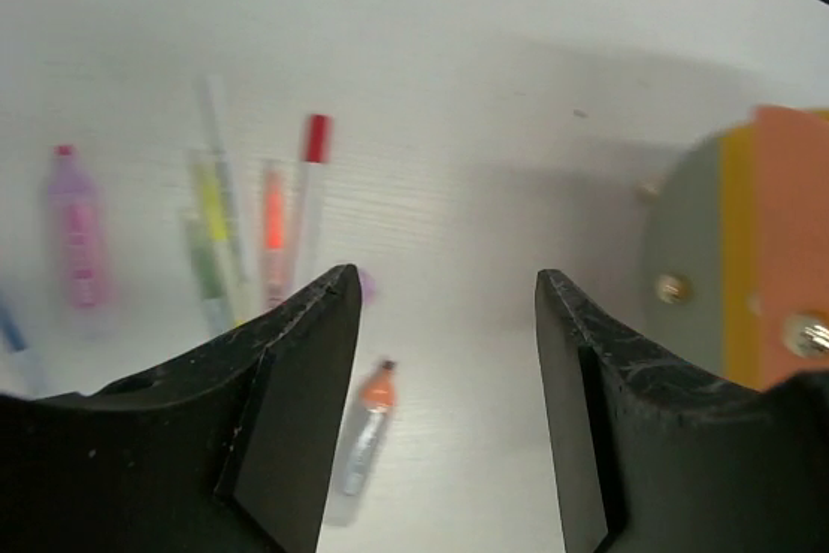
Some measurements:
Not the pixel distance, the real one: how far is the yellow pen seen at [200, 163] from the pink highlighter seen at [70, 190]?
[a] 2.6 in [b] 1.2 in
a
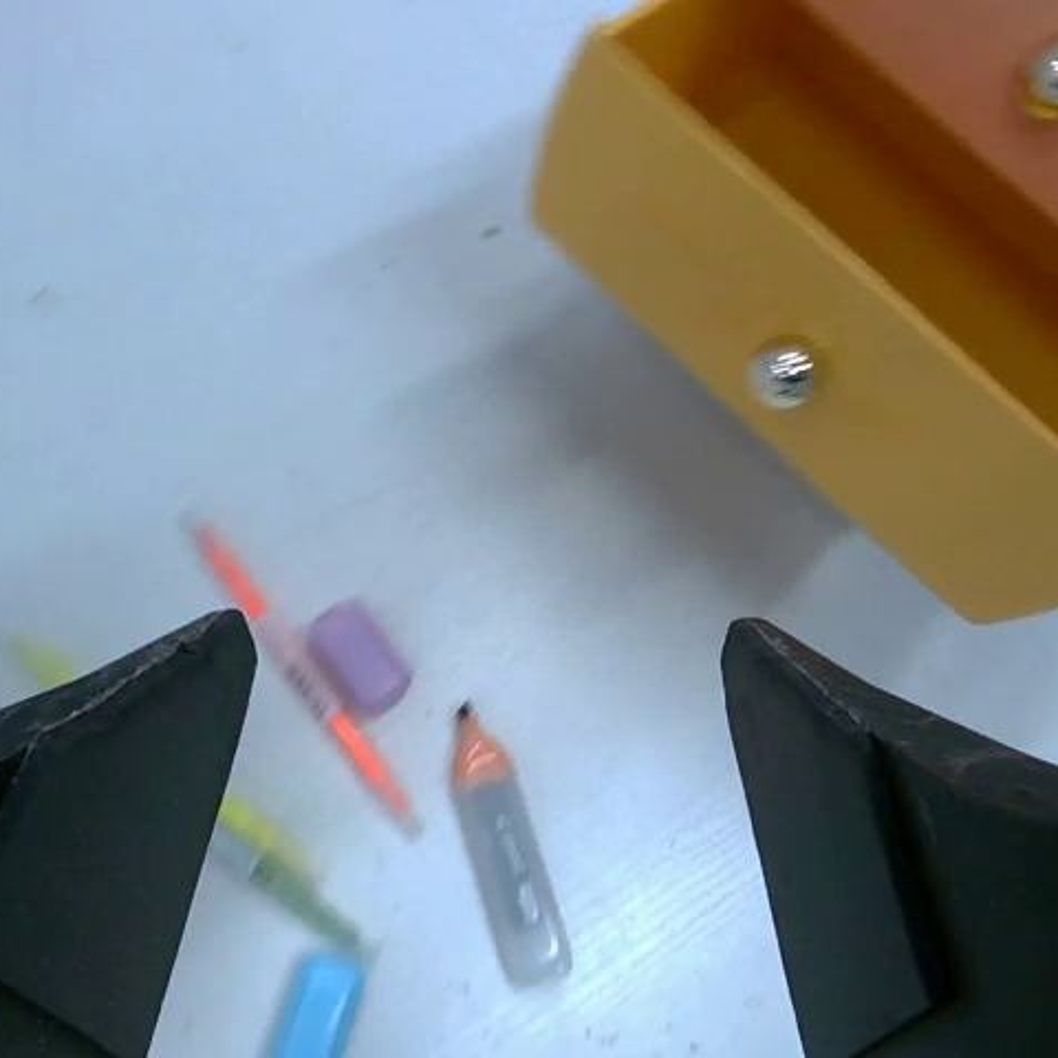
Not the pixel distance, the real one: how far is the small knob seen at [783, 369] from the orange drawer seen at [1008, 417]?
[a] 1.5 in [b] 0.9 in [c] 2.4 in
c
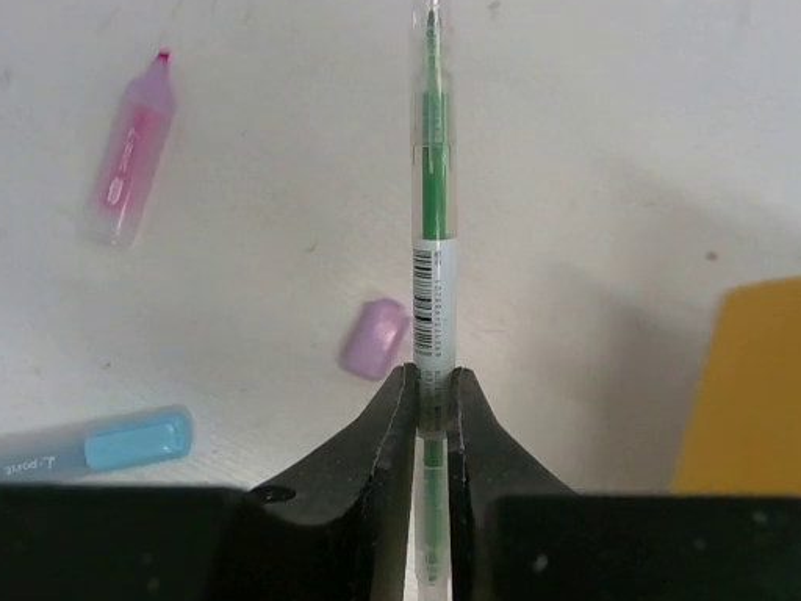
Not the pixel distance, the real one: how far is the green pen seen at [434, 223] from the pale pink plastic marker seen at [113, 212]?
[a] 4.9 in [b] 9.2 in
b
